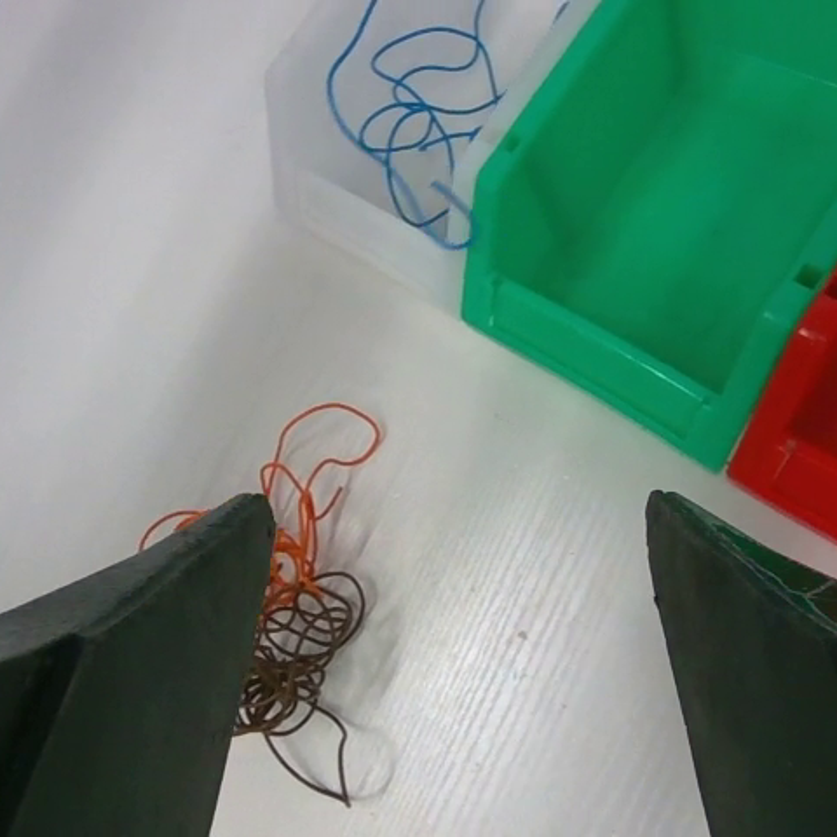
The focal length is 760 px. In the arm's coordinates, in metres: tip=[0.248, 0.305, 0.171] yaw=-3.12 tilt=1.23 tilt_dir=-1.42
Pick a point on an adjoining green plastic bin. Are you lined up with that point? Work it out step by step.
Adjoining green plastic bin: at (724, 121)
Spot straight below the gripper: (604, 584)
Gap right in the image ≈ 0.065 m
Gap up in the image ≈ 0.193 m
Image right, in the arm's axes = (cos(yaw), sin(yaw)) = (cos(-3.12), sin(-3.12)) = (-1.000, -0.022)
Image up, in the arm's axes = (-sin(yaw), cos(yaw)) = (0.022, -1.000)
Move = gap right · image right + gap up · image up = 0.065 · (-1.000, -0.022) + 0.193 · (0.022, -1.000) = (-0.061, -0.194) m
Target = tip + move = (0.248, 0.305) + (-0.061, -0.194) = (0.187, 0.111) m
Distance to move = √((-0.061)² + (-0.194)²) = 0.203 m
Lined up (within 0.02 m)? 0.203 ≥ 0.02, so no
